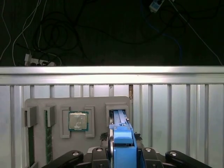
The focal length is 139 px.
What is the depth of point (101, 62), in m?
1.09
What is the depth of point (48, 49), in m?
1.08
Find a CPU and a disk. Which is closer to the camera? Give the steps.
CPU: at (77, 121), depth ~ 25.7 cm
Disk: at (120, 120), depth ~ 17.7 cm
Compare the depths: 17.7 < 25.7
Answer: disk
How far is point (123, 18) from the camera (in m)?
1.08
